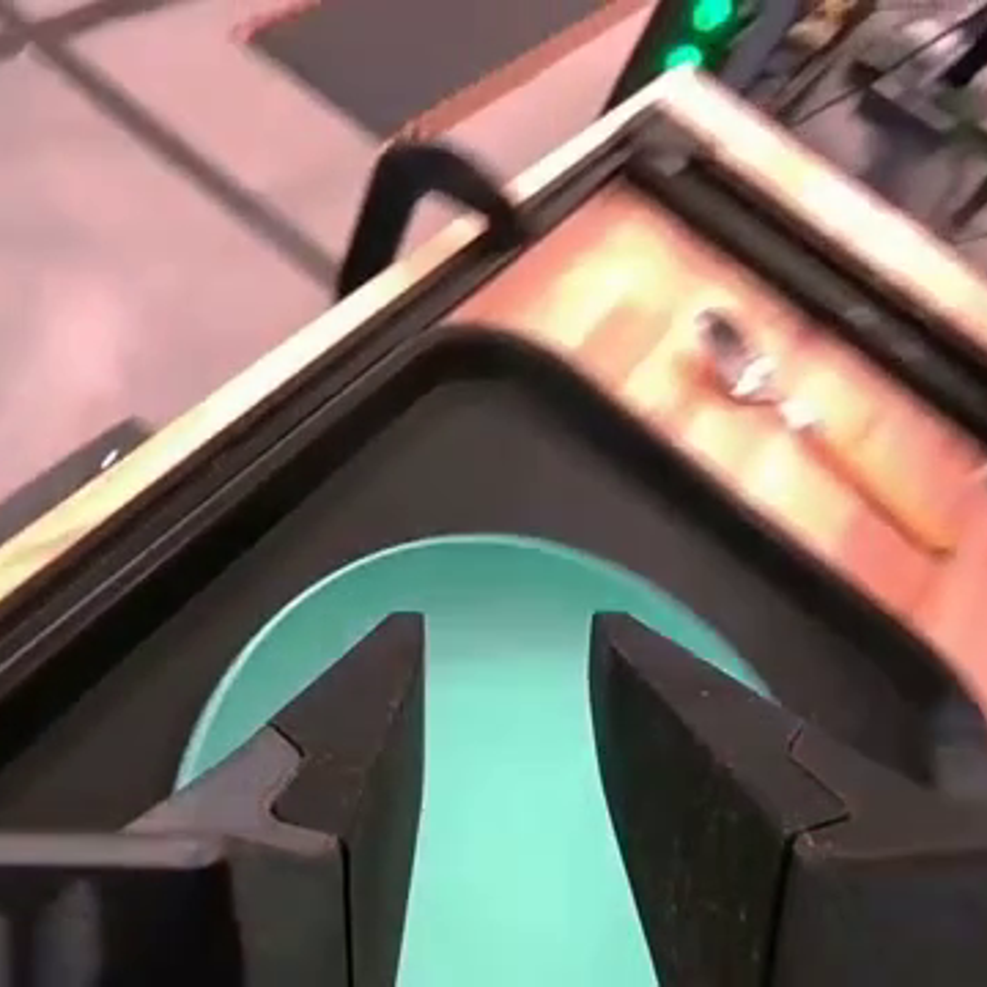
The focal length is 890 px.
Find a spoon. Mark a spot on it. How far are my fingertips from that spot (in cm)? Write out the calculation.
Where the fingertips would meet: at (519, 656), depth ≈ 11.0 cm
Spoon: at (744, 368), depth ≈ 53.2 cm
Ahead = object depth - fingertip depth = 53.2 - 11.0 = 42.2 cm
Right of the fingertips ≈ 17.4 cm
Down from the fingertips ≈ -9.9 cm
Straight-line distance = sqrt(ahead^2 + right^2 + down^2) = sqrt(42.2^2 + 17.4^2 + (-9.9)^2) = 46.7 cm
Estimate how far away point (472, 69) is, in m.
2.17
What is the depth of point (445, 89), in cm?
209.8
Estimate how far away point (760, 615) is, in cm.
44.3
